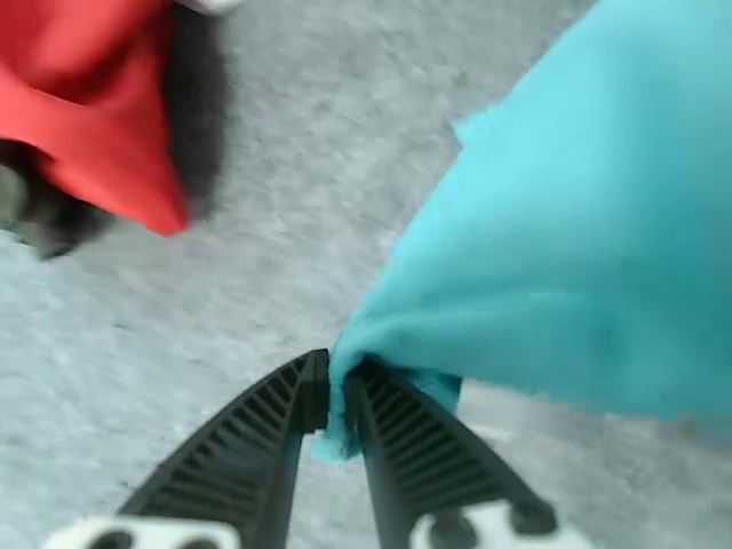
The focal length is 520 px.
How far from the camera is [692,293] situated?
0.116 meters

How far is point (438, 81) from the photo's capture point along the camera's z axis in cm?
16.7

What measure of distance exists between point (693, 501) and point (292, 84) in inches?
7.32

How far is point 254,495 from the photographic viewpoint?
8.2 centimetres

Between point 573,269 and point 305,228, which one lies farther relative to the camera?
point 305,228

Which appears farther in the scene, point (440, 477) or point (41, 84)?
point (41, 84)

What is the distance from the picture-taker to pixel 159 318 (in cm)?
24.4

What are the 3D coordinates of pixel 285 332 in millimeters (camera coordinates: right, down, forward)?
(-32, 22, 206)

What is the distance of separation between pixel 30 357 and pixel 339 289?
0.223 metres

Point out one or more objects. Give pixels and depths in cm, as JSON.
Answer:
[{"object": "teal shirt", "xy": [572, 228], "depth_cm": 12.3}]

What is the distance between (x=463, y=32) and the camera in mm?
162

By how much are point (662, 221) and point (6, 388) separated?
0.365 meters

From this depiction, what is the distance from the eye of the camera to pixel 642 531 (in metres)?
0.146

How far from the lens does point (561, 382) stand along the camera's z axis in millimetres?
131

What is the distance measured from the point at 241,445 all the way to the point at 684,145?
0.365 ft

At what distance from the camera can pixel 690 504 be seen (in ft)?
0.455

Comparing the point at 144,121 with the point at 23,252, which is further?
the point at 23,252

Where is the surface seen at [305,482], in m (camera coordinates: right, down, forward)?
(-0.023, 0.082, 0.205)
